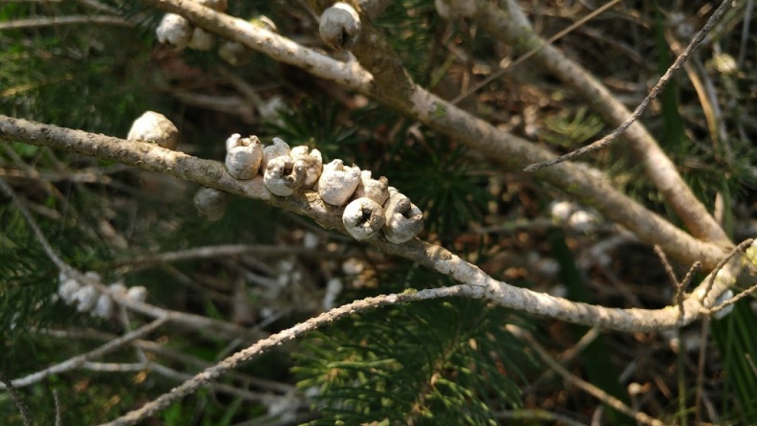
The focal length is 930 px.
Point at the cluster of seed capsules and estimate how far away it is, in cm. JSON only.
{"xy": [329, 184], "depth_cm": 15.7}
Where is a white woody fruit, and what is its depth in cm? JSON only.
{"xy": [401, 218], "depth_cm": 15.5}
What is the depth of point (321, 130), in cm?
21.3
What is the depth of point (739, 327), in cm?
20.7
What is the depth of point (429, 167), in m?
0.219
